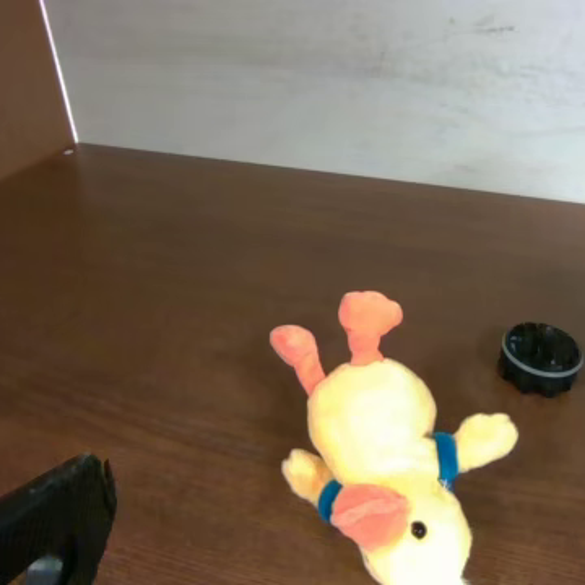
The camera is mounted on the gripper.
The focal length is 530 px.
Prompt: Camera's view: is rightward or leftward the way to push the yellow plush duck so it ends up touching the small round black cap seen at 543,358?
Response: rightward

Prompt: If the arm adds an item to the left end of the row formed by the yellow plush duck and the small round black cap seen at 543,358, which one does it go next to, the small round black cap seen at 543,358 or the yellow plush duck?
Response: the yellow plush duck

Prompt: If pixel size alone were used to judge real size, would that method overestimate or underestimate the yellow plush duck relative to the small round black cap seen at 543,358?
Response: overestimate

Prompt: To get the yellow plush duck sharp after focusing on the small round black cap seen at 543,358, would the focus have to move farther out?
Response: no

